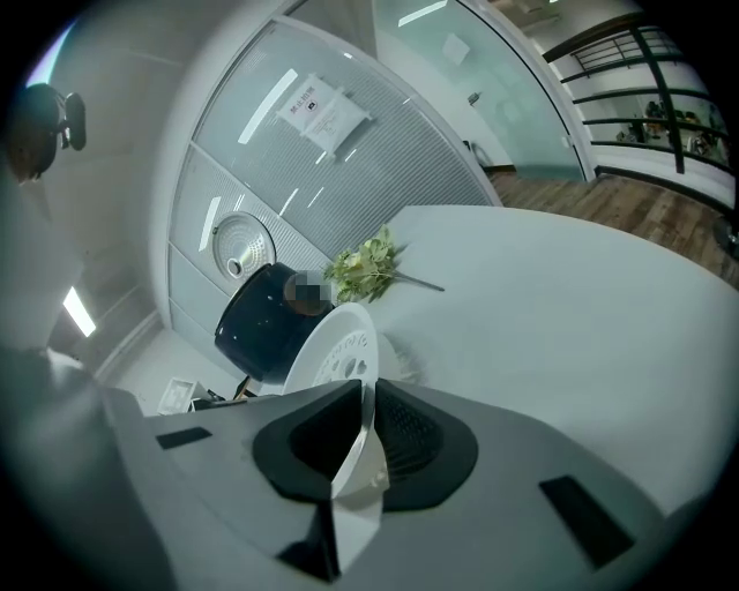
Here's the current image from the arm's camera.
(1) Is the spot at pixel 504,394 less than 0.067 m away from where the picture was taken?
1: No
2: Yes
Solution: 1
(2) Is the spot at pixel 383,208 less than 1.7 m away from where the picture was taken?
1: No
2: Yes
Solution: 2
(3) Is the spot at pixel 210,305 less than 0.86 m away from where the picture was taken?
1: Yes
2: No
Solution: 2
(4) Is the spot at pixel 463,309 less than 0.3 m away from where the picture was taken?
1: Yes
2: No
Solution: 1
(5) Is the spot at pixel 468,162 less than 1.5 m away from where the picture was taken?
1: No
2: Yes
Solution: 2
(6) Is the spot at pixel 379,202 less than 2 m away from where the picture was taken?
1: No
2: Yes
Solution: 2
